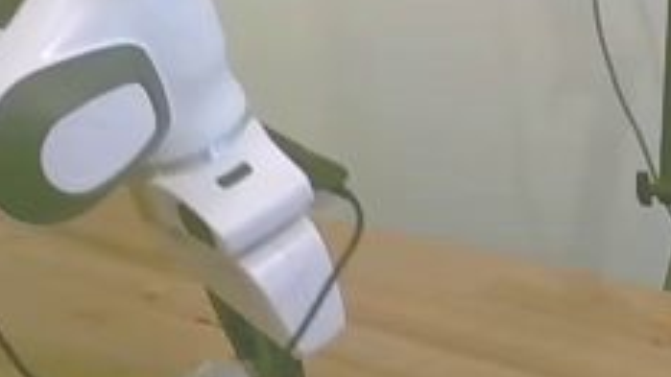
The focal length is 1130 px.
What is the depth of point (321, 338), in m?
0.637
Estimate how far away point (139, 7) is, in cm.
60.1
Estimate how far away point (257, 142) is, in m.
0.655
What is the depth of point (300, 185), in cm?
62.7
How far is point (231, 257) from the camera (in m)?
0.625
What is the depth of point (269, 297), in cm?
61.9
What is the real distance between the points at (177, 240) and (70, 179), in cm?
18.4
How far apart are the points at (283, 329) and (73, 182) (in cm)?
15.1
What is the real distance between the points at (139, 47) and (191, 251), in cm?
18.2
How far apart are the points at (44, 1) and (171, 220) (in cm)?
15.1
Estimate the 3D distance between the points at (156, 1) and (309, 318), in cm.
19.6
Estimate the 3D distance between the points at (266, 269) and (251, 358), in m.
0.169
